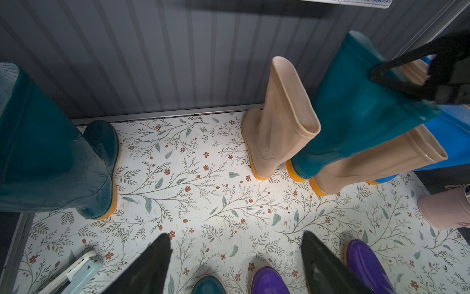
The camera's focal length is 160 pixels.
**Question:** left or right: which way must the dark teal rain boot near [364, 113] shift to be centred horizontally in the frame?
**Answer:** left

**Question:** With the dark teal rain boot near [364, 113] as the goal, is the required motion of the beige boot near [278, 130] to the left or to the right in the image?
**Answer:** right

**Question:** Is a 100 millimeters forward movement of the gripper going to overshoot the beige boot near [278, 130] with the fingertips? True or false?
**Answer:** False.

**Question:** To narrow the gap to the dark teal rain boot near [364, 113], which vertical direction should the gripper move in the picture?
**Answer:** up

